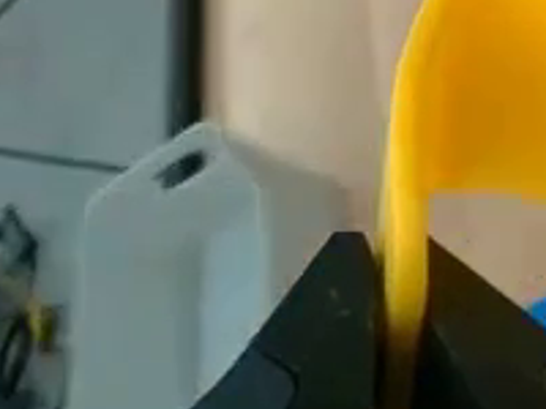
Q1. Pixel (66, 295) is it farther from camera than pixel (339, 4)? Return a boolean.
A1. True

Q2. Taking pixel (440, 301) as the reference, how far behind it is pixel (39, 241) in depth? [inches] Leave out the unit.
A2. 108.7

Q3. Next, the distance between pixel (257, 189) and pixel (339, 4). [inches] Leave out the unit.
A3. 5.7

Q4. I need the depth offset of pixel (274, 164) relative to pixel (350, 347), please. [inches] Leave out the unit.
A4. 14.5

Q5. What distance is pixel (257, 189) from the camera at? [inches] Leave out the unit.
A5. 16.7

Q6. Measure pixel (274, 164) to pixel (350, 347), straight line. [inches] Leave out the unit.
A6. 14.5

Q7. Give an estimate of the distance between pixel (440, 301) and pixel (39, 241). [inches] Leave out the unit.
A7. 112.7

